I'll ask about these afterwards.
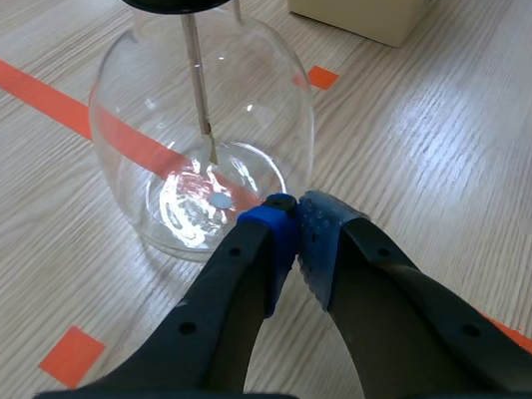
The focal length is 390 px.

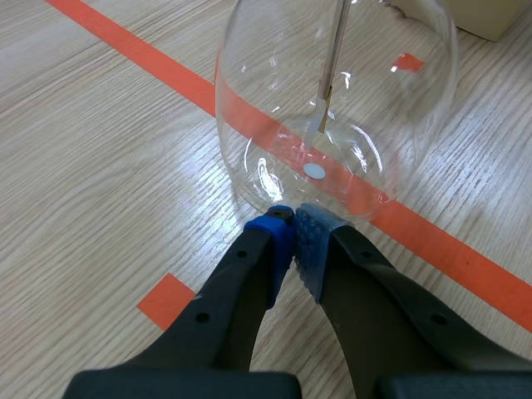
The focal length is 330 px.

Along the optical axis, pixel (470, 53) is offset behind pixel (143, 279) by 75 mm.
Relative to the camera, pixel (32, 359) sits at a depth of 131 mm.
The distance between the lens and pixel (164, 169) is 177 mm.
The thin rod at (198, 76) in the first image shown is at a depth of 120 mm.
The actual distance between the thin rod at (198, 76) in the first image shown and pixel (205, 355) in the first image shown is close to 86 mm.
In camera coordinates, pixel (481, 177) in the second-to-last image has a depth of 210 mm.
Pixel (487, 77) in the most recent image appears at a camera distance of 210 mm.
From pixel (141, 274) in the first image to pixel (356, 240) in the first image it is 124 mm.
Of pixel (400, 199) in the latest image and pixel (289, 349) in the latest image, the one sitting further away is pixel (400, 199) in the latest image.
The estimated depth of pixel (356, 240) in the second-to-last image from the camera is 93 mm.
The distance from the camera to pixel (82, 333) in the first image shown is 170 mm.
